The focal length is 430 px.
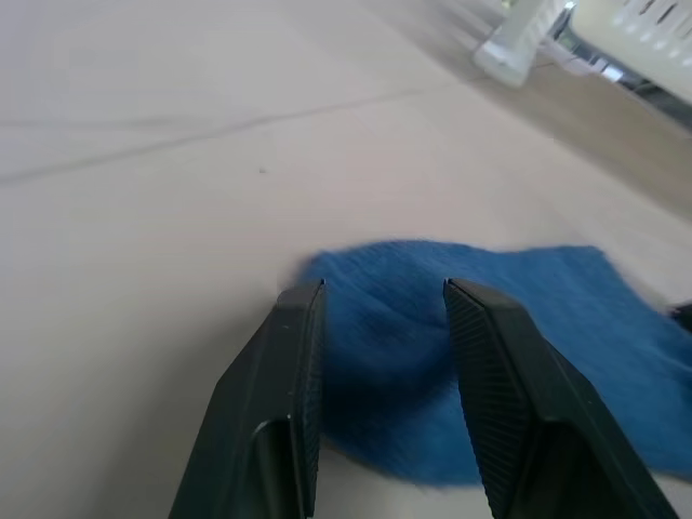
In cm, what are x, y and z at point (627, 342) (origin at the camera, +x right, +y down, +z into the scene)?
(10.2, 3.0, 15.2)

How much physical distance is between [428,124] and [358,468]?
0.17 metres

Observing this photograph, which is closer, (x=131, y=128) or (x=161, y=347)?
(x=161, y=347)

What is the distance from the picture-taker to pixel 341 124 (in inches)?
6.74

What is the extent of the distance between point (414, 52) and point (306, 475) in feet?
0.88

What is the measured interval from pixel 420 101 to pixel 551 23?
153 millimetres

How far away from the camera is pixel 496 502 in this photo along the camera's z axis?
6.8cm

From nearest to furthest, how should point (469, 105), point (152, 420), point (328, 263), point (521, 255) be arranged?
point (152, 420) → point (328, 263) → point (521, 255) → point (469, 105)

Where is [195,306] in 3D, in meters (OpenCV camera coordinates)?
(-0.032, 0.010, 0.089)

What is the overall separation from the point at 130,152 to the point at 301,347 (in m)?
0.08

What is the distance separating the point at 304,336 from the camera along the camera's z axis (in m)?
0.07

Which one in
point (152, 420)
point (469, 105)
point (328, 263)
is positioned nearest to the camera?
point (152, 420)

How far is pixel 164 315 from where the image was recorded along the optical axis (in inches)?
3.43

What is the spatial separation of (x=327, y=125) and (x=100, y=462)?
13.3cm

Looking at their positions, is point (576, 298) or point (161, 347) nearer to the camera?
point (161, 347)

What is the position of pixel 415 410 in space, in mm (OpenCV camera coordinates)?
(15, 33, 93)

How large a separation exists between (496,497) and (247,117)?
135mm

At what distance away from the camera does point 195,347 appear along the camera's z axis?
3.27 inches

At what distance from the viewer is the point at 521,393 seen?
0.06 meters

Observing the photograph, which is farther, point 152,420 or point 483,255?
point 483,255

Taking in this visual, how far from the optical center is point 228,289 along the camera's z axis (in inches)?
3.73

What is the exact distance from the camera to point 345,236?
0.12 metres

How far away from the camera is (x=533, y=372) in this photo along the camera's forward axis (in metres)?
0.06
